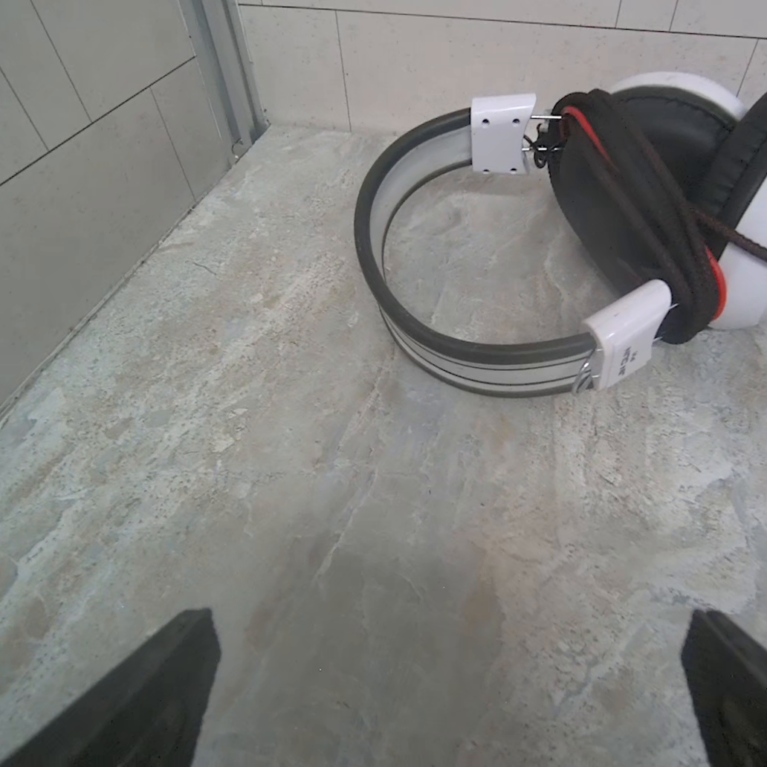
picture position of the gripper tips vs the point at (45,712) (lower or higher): higher
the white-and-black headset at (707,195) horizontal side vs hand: right
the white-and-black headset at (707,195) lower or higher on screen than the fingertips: higher
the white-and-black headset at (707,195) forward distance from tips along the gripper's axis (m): 0.149
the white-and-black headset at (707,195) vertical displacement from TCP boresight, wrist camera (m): 0.048 up
